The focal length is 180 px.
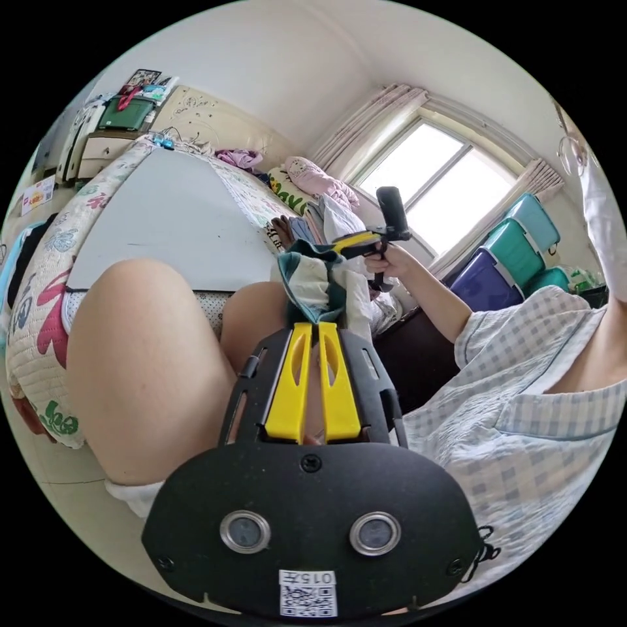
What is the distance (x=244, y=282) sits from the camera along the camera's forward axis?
36.3 centimetres

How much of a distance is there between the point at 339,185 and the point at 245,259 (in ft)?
4.693

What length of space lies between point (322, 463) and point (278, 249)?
24.52 inches

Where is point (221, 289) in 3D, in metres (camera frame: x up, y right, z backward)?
(0.054, -0.175, -0.307)

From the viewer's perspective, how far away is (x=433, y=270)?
53.78 inches

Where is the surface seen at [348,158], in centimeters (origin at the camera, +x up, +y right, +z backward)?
(194.5, 38.4, -170.4)

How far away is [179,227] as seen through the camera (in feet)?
1.073

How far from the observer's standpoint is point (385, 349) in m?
1.227

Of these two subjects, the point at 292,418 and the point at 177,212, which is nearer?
the point at 292,418

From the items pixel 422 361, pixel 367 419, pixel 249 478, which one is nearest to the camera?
pixel 249 478

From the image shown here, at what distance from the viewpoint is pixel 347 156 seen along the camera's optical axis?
5.580 ft

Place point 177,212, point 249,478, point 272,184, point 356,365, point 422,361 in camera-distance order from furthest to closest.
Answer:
point 272,184
point 422,361
point 177,212
point 356,365
point 249,478

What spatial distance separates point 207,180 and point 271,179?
4.074 ft

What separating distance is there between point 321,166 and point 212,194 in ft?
6.726

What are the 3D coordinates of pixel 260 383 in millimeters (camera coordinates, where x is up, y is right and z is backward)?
(-29, -25, -77)

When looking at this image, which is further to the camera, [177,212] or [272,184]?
[272,184]

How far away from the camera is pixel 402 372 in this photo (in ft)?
3.771

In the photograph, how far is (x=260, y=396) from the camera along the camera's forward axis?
71 millimetres

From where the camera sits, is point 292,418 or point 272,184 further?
point 272,184

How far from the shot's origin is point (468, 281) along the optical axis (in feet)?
2.970

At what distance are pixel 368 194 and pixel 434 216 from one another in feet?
2.861

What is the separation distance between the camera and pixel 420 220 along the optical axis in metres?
1.676

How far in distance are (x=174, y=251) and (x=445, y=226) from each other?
2222mm
